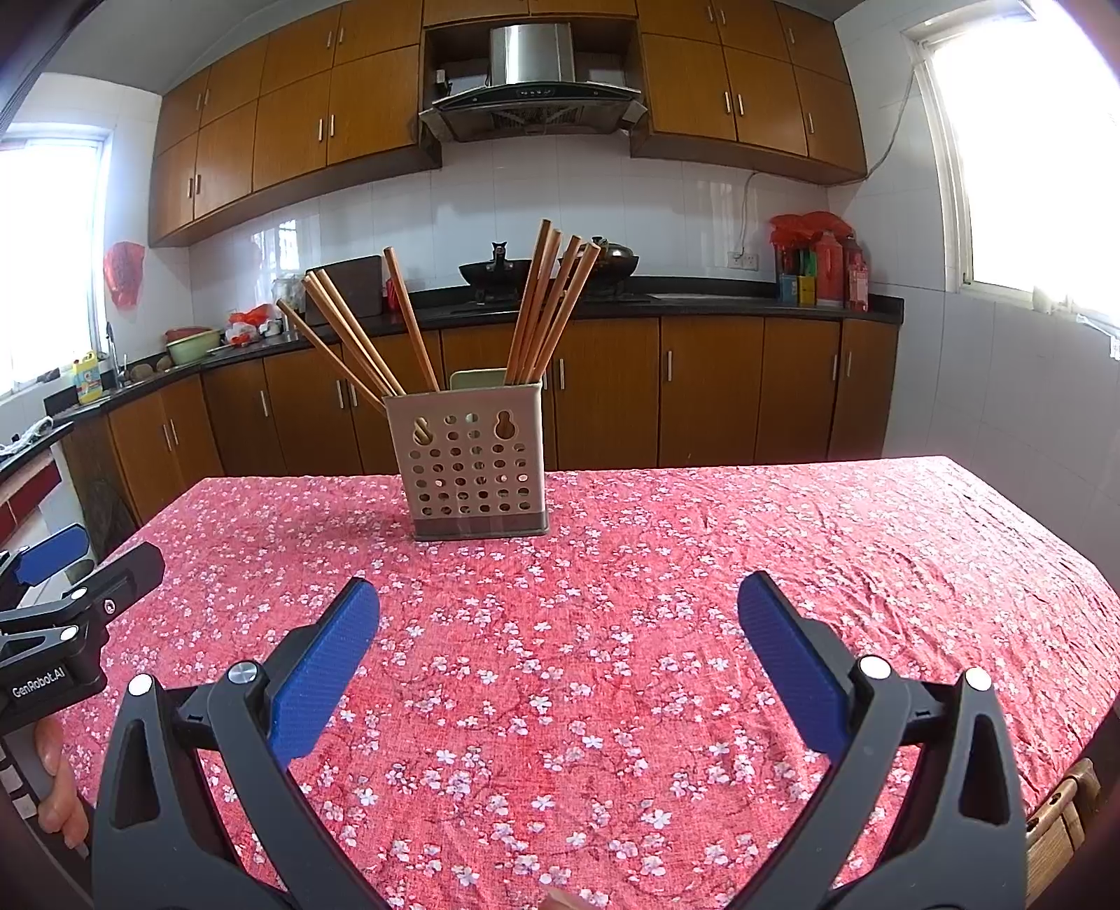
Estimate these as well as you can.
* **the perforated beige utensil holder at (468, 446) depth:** 35.7 cm.
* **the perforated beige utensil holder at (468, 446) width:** 12.6 cm.
